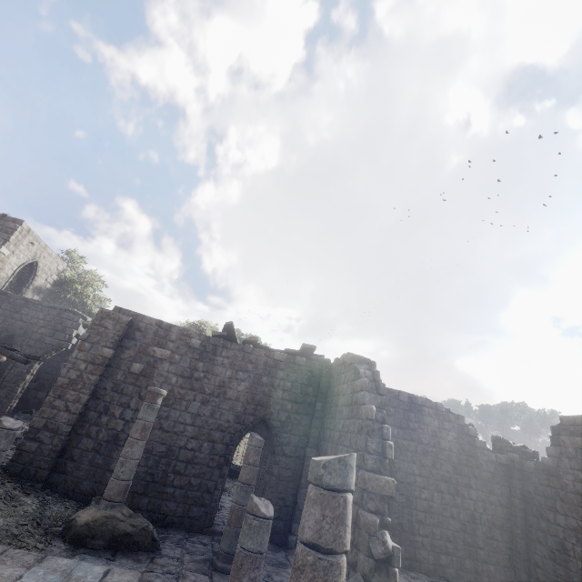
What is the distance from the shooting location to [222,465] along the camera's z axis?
444 inches

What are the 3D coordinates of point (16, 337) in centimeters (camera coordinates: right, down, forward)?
(-1624, 277, 1723)

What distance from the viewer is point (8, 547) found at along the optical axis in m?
5.81

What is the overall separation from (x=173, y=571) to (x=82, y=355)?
807 cm

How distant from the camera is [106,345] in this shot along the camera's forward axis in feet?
38.4

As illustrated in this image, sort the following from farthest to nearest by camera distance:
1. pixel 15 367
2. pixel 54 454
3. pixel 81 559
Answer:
pixel 15 367, pixel 54 454, pixel 81 559

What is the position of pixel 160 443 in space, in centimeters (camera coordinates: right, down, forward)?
(-499, 582, 1112)

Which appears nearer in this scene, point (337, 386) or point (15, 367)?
point (337, 386)

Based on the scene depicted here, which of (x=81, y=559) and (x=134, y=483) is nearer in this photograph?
(x=81, y=559)

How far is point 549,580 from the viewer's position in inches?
432

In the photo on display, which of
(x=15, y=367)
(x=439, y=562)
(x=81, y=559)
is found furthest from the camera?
(x=15, y=367)

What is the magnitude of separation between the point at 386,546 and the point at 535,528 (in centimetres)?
1061

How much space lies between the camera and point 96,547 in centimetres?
733

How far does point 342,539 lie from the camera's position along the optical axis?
111 inches

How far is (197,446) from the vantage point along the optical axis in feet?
37.3

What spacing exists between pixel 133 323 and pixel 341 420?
9462 mm

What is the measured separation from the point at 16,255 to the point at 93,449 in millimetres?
16274

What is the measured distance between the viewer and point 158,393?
29.8 feet

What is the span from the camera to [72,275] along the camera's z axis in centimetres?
2633

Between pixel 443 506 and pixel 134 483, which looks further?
pixel 443 506

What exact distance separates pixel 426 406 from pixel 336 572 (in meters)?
13.2

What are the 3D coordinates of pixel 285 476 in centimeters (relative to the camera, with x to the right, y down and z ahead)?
(-23, 733, 1153)

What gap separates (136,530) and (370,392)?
7.52m
